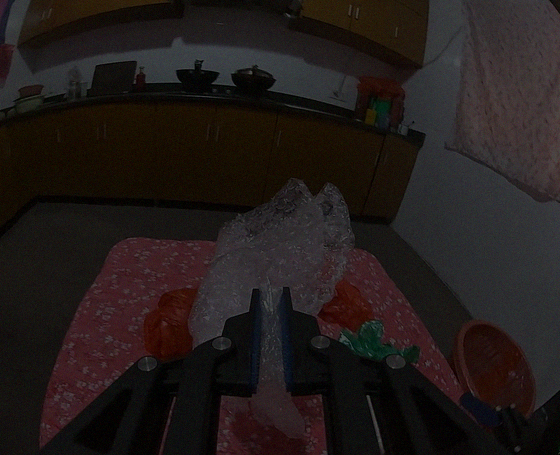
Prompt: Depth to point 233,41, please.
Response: From the lens, point 233,41 is about 1.48 metres away.

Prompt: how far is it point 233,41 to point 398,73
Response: In the real scene, point 233,41 and point 398,73 are separated by 1.54 metres, point to point.

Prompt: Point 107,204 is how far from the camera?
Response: From the lens, point 107,204 is about 1.46 metres away.

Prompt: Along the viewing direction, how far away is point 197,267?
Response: The distance between the lens and point 197,267 is 0.38 metres.

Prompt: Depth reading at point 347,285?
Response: The distance from the camera to point 347,285 is 0.34 metres.

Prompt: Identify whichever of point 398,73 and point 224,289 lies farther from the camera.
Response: Between point 398,73 and point 224,289, the one lying at greater depth is point 398,73.

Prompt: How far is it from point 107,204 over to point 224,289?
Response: Point 224,289 lies at a distance from point 107,204 of about 1.83 metres.

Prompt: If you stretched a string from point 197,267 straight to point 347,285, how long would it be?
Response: The distance from point 197,267 to point 347,285 is 0.24 metres.

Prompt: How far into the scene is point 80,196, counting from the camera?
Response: The camera depth at point 80,196 is 1.31 metres.

